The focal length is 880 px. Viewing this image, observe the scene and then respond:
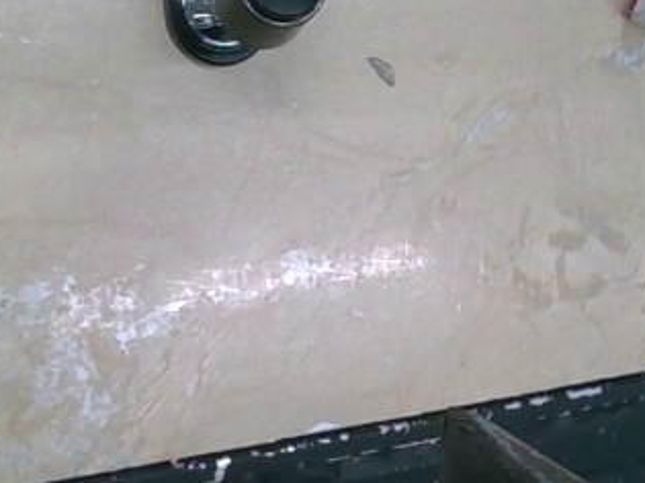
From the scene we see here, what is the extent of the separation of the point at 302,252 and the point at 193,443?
0.277ft

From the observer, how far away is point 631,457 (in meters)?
0.418

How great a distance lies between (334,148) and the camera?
33.1cm

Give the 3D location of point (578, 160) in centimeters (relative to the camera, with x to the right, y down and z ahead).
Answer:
(10.5, -3.3, 37.5)

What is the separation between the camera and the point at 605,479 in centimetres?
41.5

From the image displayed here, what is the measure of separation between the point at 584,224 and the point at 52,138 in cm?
22.3

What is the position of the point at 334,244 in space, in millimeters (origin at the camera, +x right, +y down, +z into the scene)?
(4, 1, 340)

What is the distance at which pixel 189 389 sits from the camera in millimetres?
328

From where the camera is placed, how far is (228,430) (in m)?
0.338

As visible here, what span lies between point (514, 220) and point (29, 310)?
0.643 ft

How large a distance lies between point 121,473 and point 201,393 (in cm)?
4.3

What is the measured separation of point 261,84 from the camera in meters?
0.315

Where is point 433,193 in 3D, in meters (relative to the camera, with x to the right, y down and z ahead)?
(0.042, -0.018, 0.351)

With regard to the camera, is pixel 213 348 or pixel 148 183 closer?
pixel 148 183

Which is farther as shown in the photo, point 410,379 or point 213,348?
point 410,379

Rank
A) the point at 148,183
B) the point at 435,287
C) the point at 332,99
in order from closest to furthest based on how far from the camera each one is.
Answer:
the point at 148,183 < the point at 332,99 < the point at 435,287

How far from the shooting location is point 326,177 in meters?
0.332

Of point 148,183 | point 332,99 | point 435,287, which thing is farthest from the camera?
point 435,287

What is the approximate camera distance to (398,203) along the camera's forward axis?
34.6cm

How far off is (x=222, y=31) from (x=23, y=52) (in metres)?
0.066

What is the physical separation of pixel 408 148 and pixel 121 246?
0.116 metres

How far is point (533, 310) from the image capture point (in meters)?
0.383

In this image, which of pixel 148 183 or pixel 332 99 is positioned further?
pixel 332 99
